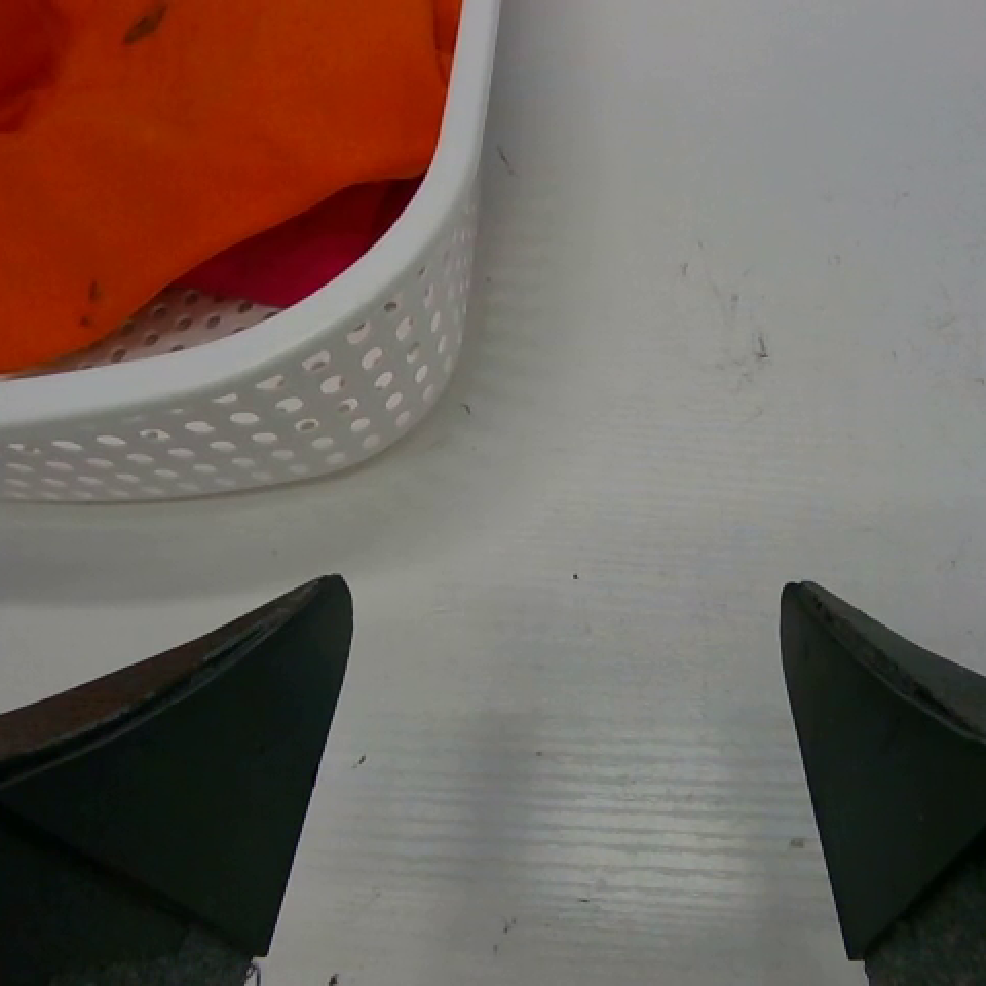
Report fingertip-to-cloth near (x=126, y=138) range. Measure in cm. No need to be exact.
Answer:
approximately 23 centimetres
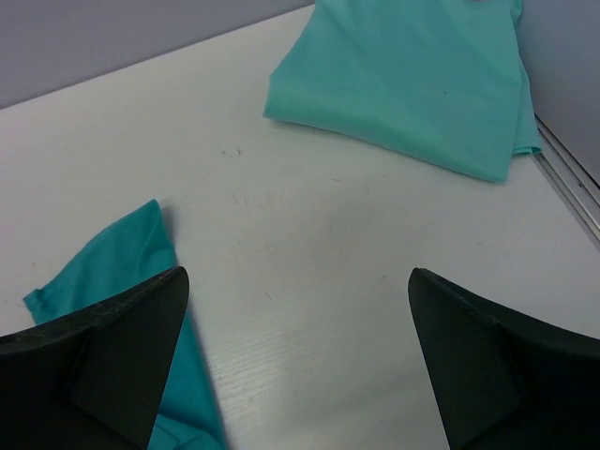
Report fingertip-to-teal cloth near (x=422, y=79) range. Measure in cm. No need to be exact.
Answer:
approximately 30 centimetres
